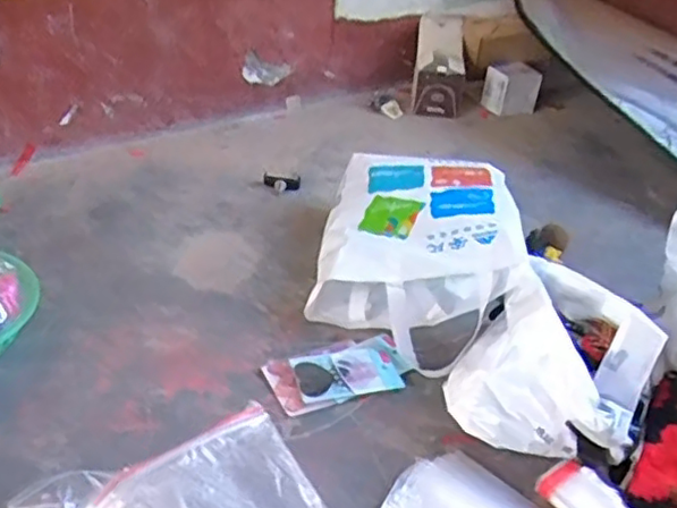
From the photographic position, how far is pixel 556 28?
5.055ft

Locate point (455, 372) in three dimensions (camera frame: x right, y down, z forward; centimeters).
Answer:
(14.8, 15.1, 89.3)

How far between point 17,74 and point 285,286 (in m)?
0.660

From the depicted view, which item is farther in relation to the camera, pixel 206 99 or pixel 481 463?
pixel 206 99

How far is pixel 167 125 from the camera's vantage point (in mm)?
1464

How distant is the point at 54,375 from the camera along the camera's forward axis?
86.7 centimetres

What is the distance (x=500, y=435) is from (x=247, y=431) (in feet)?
1.709

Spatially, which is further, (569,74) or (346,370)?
(569,74)

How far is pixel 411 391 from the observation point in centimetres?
89.6

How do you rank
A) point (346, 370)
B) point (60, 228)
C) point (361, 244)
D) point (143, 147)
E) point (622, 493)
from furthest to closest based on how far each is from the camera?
point (143, 147) > point (60, 228) > point (361, 244) > point (346, 370) > point (622, 493)

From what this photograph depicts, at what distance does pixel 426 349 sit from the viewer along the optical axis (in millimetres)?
967

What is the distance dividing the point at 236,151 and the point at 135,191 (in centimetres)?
27.9

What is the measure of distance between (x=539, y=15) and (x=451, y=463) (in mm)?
1129

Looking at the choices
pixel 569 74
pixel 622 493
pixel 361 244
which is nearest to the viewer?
pixel 622 493

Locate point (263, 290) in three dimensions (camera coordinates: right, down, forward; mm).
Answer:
(-114, 56, 1058)

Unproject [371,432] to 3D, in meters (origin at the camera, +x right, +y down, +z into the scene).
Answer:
(0.040, 0.219, 0.855)

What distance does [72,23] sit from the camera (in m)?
1.281

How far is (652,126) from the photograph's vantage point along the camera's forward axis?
4.581 ft

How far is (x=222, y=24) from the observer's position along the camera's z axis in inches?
56.43

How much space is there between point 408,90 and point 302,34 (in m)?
0.334

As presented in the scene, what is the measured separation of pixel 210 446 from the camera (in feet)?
1.221

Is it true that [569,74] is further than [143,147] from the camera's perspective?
Yes

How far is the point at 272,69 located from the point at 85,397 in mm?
972
